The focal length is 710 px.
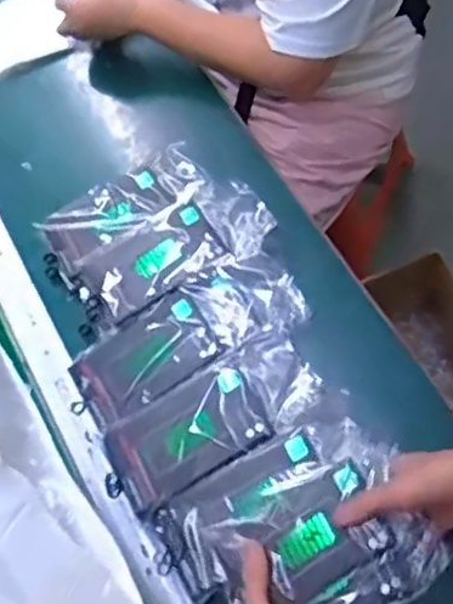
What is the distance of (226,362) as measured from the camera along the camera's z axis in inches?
27.35

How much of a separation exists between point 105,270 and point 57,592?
372 mm

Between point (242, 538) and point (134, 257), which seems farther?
point (134, 257)

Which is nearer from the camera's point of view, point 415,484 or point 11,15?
point 415,484

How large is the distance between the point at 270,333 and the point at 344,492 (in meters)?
0.179

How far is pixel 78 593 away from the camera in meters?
0.444

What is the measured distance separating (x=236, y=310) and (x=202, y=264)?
61 millimetres

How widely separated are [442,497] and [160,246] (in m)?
0.372

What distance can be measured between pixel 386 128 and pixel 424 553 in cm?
64.7

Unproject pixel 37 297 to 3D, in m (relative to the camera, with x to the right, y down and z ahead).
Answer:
(-0.203, -0.010, 0.830)

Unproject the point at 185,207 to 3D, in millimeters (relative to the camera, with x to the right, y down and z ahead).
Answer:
(-43, -104, 776)

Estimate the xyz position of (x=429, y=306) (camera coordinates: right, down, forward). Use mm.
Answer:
(378, 10, 1298)

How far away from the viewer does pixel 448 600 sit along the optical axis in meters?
0.807

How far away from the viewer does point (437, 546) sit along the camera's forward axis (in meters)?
0.610

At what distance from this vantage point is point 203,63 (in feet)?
2.823

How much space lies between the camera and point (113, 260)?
75.5cm

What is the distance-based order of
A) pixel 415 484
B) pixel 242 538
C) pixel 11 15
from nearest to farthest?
pixel 415 484 → pixel 242 538 → pixel 11 15

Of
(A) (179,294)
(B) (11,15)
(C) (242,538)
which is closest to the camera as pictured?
(C) (242,538)

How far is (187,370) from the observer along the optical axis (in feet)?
2.323

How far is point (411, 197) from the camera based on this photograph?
4.988 feet

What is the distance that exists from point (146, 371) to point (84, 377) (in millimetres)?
59

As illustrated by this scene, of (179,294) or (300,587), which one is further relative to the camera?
(179,294)

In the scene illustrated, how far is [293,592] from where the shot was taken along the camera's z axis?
1.978 feet
